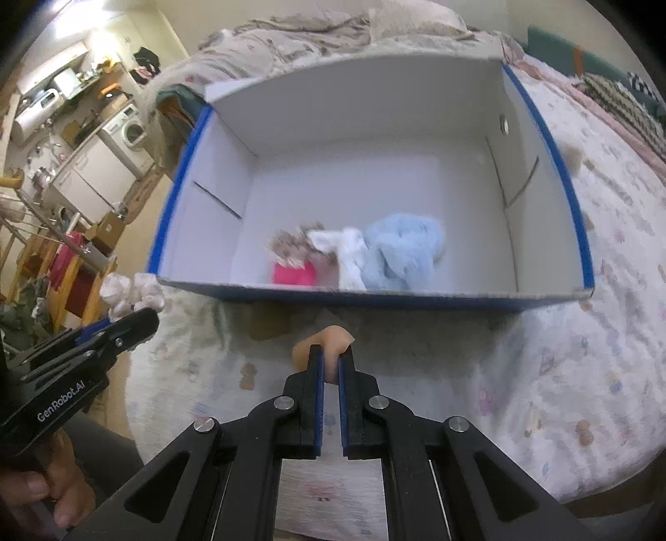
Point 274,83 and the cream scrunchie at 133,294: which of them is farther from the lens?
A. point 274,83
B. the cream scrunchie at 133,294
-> A. point 274,83
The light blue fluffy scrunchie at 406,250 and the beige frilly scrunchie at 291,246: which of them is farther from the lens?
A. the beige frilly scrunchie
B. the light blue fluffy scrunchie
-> A. the beige frilly scrunchie
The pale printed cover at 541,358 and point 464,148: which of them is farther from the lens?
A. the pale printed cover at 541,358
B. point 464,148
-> B. point 464,148
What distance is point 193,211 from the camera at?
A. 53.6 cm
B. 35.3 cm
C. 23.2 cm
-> C. 23.2 cm
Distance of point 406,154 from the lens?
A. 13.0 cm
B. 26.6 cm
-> B. 26.6 cm
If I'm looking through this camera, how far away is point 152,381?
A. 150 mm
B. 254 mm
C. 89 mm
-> B. 254 mm
